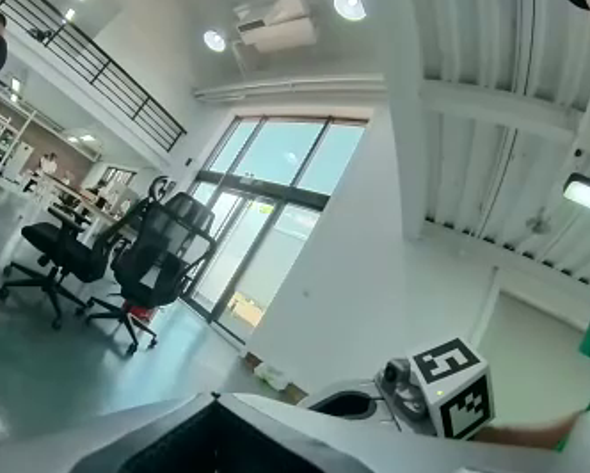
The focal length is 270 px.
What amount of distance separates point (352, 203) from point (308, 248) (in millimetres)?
869

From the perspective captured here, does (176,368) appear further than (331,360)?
No

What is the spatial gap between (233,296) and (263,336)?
111.9 cm

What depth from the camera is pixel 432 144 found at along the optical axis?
2.22 m

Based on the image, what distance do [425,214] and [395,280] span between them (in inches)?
33.10

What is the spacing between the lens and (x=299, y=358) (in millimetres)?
3028

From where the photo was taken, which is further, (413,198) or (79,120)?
(79,120)

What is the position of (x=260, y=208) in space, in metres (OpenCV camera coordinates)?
(-0.614, -0.509, 4.841)

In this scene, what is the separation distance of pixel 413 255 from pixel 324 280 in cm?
110.5

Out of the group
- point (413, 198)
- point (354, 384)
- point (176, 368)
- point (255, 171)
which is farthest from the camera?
point (255, 171)

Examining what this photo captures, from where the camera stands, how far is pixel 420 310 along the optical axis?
2.89 metres

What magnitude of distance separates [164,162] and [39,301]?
5435 millimetres

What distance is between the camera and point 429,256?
3121 mm

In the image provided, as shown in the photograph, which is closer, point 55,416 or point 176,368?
point 55,416

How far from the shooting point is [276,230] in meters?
4.50

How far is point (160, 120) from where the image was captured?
5501 mm

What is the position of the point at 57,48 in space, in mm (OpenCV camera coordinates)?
(-3840, -3605, 3011)

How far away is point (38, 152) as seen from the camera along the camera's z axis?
12.149ft

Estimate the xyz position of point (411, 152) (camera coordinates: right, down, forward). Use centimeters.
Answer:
(93.0, -66.2, 211.9)

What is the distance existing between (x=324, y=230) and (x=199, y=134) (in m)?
4.32

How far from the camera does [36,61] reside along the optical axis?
2594 millimetres

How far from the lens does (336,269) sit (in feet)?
11.29

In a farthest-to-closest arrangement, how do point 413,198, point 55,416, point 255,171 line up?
1. point 255,171
2. point 413,198
3. point 55,416
